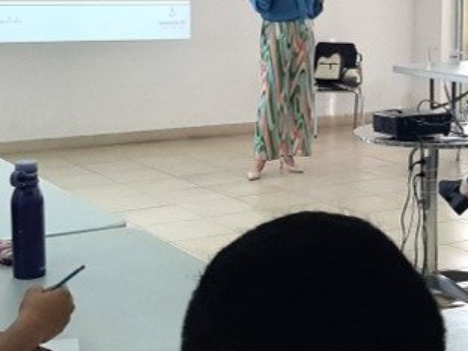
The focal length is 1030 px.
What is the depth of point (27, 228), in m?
2.12
